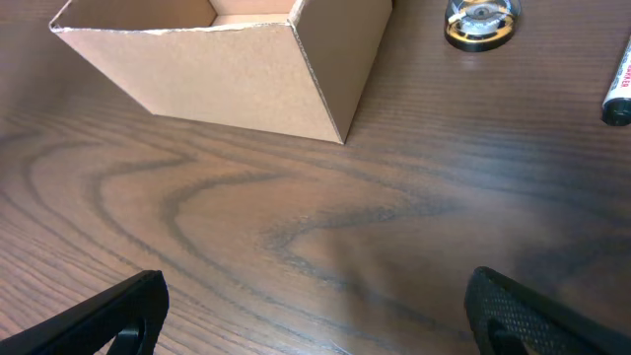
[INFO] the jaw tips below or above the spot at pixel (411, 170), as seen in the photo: Below
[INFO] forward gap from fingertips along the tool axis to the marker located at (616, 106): 9.5 centimeters
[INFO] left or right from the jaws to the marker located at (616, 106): Right
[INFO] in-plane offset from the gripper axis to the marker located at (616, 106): Right by 15.8 centimeters; up by 3.5 centimeters
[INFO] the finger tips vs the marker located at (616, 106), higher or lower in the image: Lower
